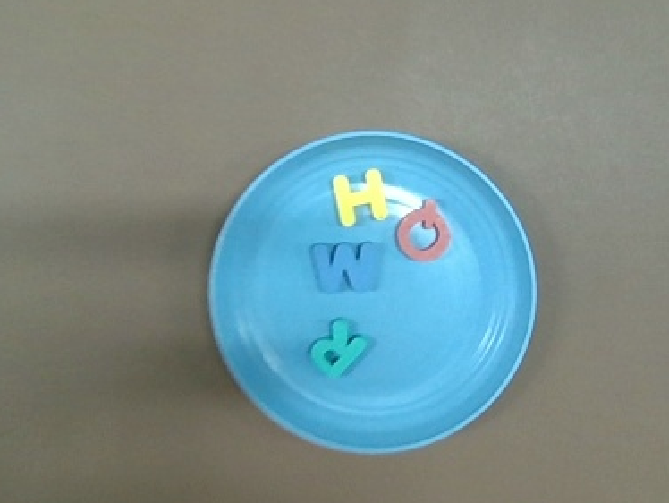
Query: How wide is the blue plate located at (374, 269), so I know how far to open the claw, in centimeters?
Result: 19.7 cm
